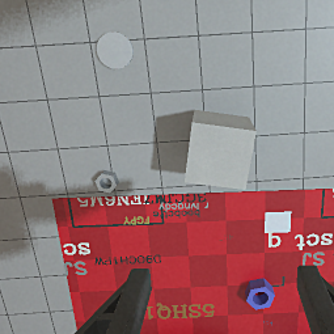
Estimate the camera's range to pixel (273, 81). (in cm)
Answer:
It's 20.7 centimetres away.
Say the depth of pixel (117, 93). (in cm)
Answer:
Approximately 22.3 centimetres.
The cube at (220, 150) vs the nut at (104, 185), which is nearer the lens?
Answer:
The cube is nearer.
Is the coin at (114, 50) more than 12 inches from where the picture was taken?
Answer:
no
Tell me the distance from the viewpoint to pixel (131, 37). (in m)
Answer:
It's 0.209 metres away.
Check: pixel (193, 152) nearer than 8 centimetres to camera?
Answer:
no
